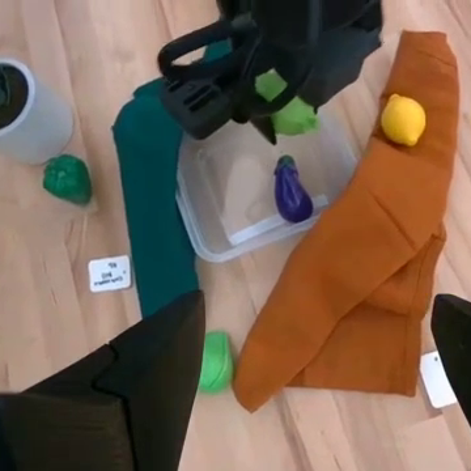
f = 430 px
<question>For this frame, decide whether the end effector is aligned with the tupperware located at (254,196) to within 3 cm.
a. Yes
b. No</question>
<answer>b</answer>
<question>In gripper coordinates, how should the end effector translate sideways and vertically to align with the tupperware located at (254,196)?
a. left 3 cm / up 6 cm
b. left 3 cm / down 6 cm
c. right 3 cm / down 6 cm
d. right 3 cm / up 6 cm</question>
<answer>b</answer>
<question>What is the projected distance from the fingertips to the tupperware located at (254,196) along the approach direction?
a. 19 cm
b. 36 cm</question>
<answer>b</answer>
